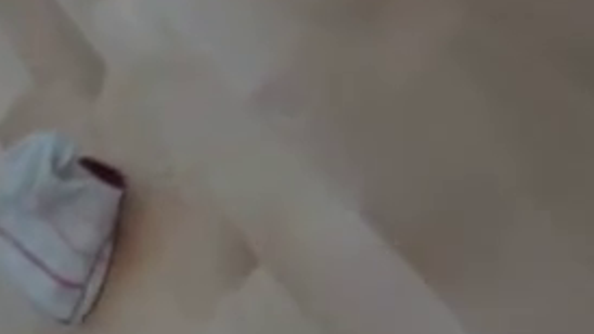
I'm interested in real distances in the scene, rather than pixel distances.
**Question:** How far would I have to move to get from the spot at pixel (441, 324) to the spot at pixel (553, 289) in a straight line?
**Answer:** About 39 mm.

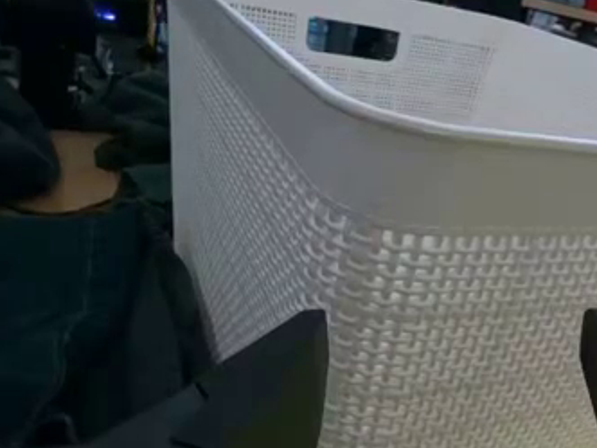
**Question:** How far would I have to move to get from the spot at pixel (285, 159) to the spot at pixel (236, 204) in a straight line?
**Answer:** About 62 mm.

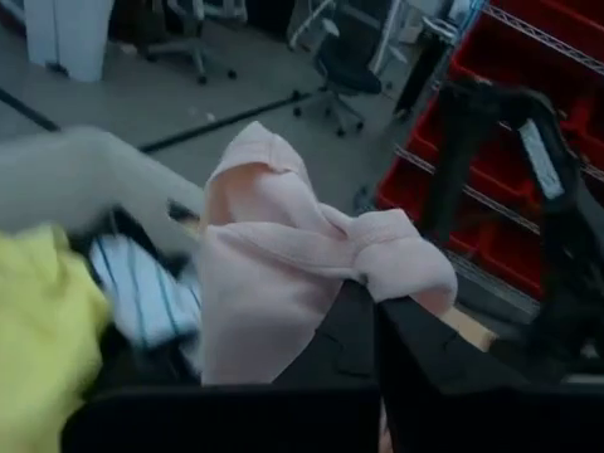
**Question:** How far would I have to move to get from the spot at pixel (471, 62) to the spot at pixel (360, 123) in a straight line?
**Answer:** About 1785 mm.

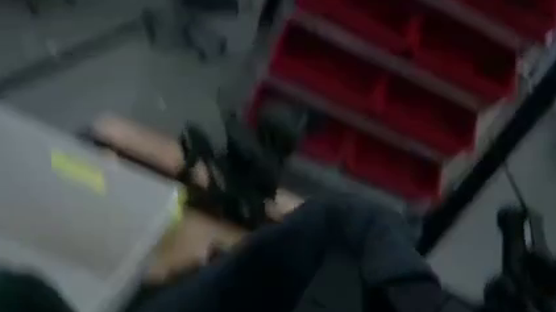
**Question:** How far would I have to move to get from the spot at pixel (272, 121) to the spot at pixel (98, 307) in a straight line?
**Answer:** About 396 mm.

